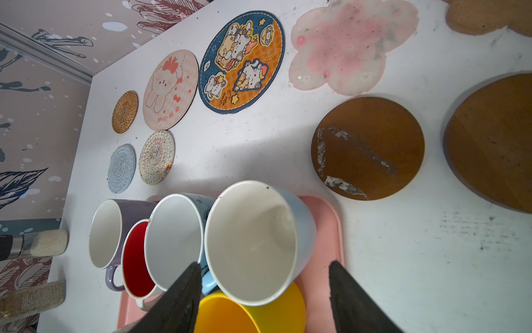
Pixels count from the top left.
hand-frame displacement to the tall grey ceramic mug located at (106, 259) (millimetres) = left: 227, down: 143, forward: 117
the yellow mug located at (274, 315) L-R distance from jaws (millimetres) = right: 7
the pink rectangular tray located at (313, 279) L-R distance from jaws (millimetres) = right: 54
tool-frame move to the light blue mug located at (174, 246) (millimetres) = left: 101, down: 81, forward: 84
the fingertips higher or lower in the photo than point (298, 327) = higher
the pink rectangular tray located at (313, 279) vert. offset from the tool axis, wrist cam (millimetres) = down: 113
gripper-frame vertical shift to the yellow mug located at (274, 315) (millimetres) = down: 76
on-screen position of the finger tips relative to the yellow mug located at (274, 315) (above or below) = above
